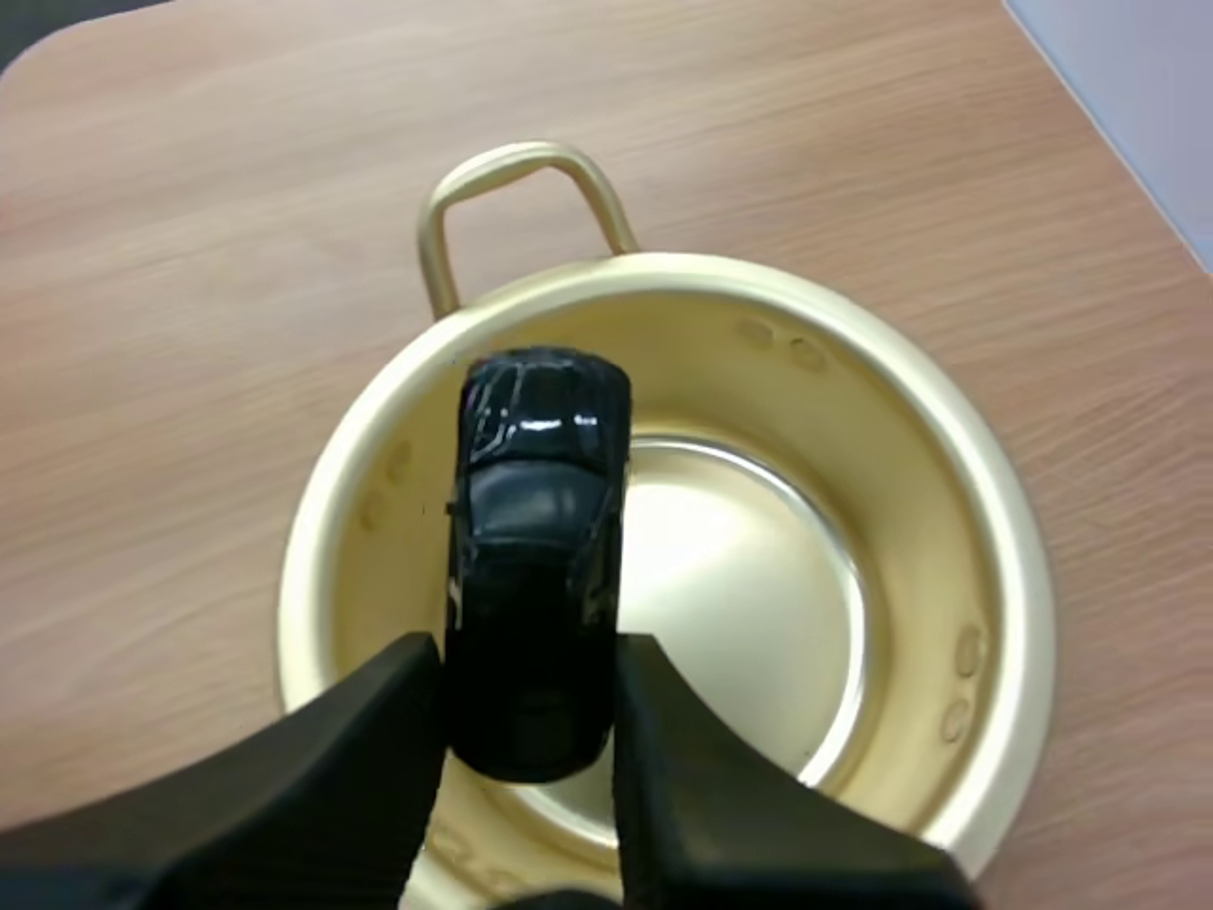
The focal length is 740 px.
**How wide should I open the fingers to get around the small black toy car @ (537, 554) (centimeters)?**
2.5

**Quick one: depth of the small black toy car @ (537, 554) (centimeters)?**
10.5

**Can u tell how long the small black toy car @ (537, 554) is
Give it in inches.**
2.6

